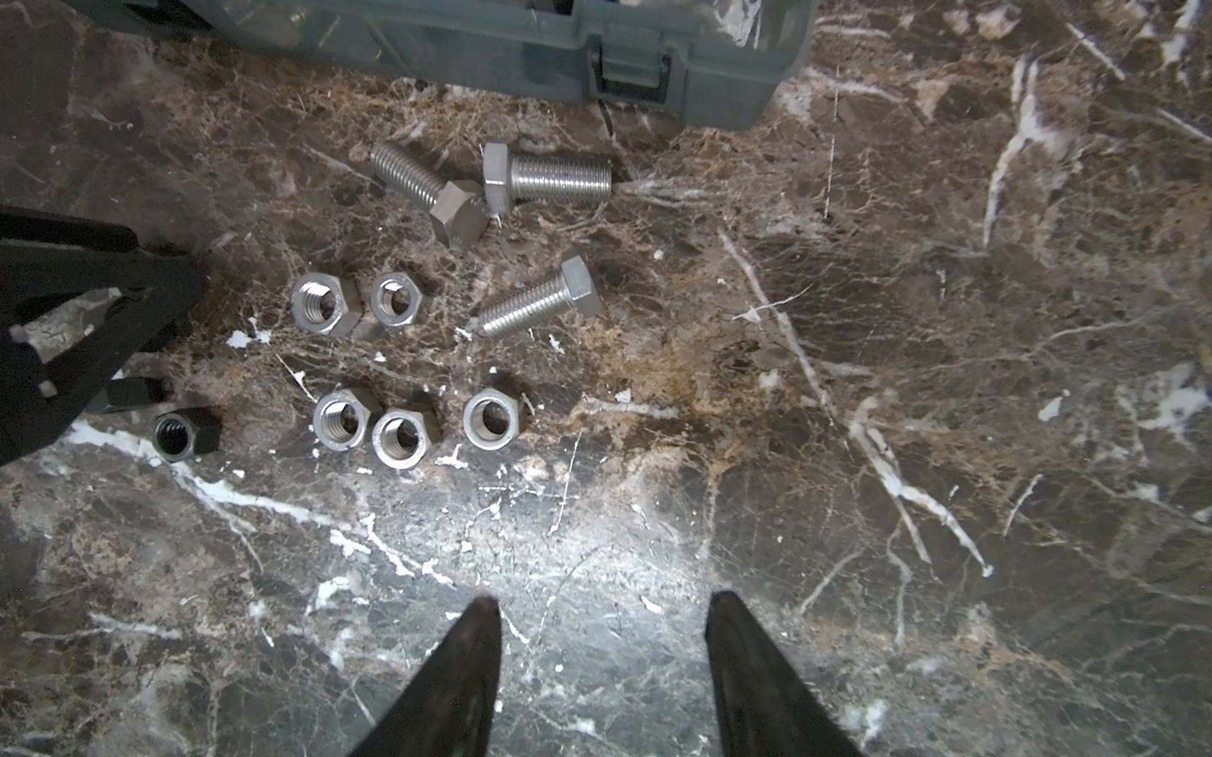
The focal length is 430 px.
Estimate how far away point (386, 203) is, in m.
0.19
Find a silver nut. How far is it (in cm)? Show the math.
Pixel: (347, 414)
Opposite edges: (319, 401), (369, 432)
Size in pixels = sqrt((369 - 319)**2 + (432 - 401)**2) = 59 px
Actual size ~ 2.5 cm
Depth = focal length * actual size / size in pixels = 430 * 2.5 / 59 = 18.2 cm
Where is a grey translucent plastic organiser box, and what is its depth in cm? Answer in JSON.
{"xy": [633, 53], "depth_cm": 13.9}
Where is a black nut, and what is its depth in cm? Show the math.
Pixel: (187, 429)
Opposite edges: (179, 410), (192, 455)
Size in pixels = sqrt((192 - 179)**2 + (455 - 410)**2) = 47 px
Actual size ~ 1.9 cm
Depth = focal length * actual size / size in pixels = 430 * 1.9 / 47 = 17.4 cm
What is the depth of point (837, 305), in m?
0.18
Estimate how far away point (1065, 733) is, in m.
0.18
